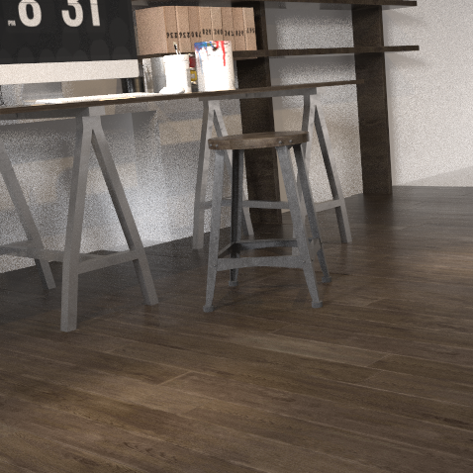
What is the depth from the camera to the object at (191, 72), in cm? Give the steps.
Edges: (190, 53), (194, 92)
True size across the view ≈ 15.1 cm
Size in pixels = √((194 - 190)² + (92 - 53)²) = 39 px
Focal length ≈ 880 px
Depth = focal length × true size / size in pixels = 880 × 15.1 / 39 = 340.7 cm
